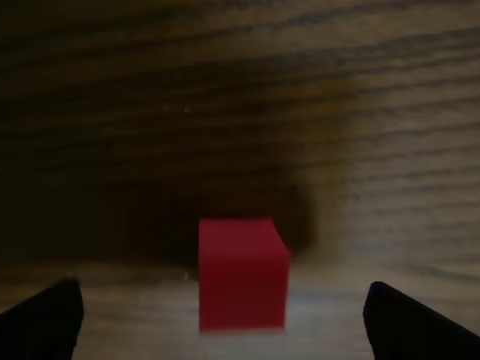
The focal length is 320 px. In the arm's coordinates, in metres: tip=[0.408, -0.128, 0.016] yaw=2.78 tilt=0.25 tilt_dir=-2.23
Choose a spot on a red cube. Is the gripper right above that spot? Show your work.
Red cube: pixel (242, 272)
Spot straight below the gripper: (220, 300)
Offset right in the picture ≈ 0.005 m
Offset up in the picture ≈ 0.012 m
Picture right, in the arm's axes = (cos(yaw), sin(yaw)) = (cos(2.78), sin(2.78)) = (-0.935, 0.354)
Picture up, in the arm's axes = (-sin(yaw), cos(yaw)) = (-0.354, -0.935)
Move = offset right × picture right + offset up × picture up = 0.005 × (-0.935, 0.354) + 0.012 × (-0.354, -0.935) = (-0.009, -0.009) m
Goal = tip + move = (0.408, -0.128) + (-0.009, -0.009) = (0.399, -0.137) m
Distance to move = √((-0.009)² + (-0.009)²) = 0.013 m
Lined up (within 0.02 m)? 0.013 < 0.02, so yes
